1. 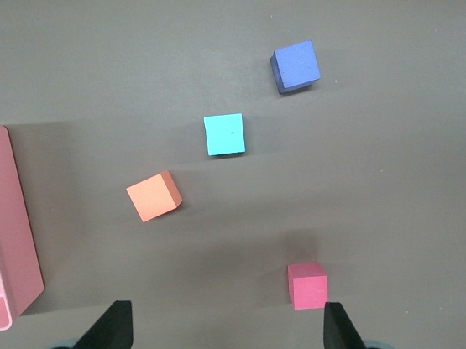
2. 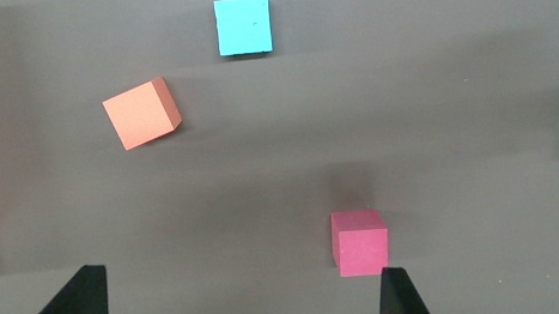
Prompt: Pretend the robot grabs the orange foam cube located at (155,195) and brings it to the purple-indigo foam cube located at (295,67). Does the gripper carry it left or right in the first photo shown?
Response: Right

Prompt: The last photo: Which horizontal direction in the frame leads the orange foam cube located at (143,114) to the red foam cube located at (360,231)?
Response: Right

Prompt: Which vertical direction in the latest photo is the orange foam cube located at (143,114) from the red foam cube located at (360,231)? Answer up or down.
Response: Up

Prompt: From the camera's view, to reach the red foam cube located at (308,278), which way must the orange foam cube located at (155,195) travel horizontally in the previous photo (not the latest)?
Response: Right

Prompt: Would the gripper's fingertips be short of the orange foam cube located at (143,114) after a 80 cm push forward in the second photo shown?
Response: No

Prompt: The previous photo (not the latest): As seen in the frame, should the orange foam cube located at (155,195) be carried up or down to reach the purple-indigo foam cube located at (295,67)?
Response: Up

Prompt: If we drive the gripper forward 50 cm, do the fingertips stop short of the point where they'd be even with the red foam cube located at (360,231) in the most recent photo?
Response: No

